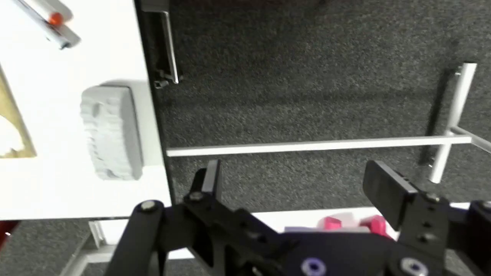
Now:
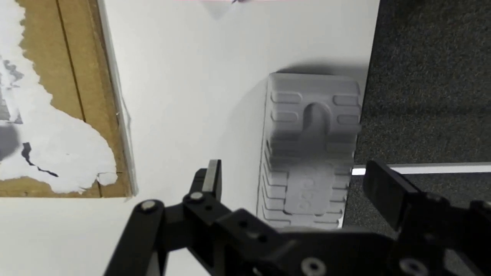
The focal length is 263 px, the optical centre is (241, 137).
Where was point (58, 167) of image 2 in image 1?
out of view
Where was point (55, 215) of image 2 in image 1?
out of view
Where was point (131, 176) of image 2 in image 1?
[30, 145]
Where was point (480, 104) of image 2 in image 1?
[382, 90]
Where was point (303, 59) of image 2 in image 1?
[111, 78]
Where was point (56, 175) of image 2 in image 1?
out of view
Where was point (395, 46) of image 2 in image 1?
[307, 42]
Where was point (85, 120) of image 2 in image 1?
out of view
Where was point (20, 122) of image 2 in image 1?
out of view
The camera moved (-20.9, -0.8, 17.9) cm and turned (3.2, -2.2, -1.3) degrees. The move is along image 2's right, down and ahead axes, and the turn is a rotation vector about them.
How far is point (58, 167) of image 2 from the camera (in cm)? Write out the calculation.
In image 1: out of view, so can't triangulate
Depth: about 22.7 cm
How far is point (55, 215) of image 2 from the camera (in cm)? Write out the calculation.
In image 1: out of view, so can't triangulate
Depth: about 24.9 cm
